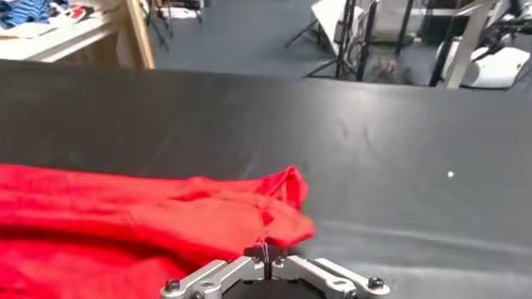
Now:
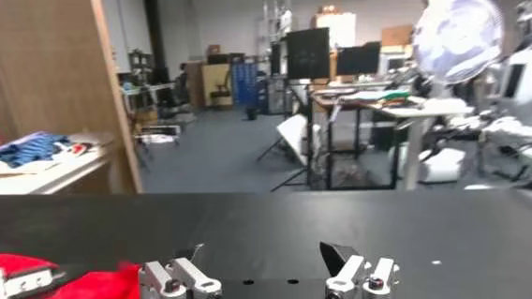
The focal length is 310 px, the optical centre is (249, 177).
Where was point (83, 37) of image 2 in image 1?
out of view
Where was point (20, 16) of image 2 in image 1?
out of view
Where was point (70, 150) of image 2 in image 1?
[69, 13]
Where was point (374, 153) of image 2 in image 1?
[420, 47]
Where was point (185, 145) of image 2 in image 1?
[209, 22]
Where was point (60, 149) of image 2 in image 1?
[57, 11]
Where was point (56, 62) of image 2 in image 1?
out of view
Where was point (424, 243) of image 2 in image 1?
[449, 151]
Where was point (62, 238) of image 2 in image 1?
[48, 110]
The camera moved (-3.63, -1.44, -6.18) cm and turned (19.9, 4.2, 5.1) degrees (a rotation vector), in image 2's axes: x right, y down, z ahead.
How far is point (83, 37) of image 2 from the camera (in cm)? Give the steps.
In image 1: out of view, so can't triangulate
Depth by eye ≈ 132.5 cm
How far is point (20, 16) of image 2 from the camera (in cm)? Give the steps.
In image 1: out of view, so can't triangulate
Depth by eye ≈ 129.8 cm
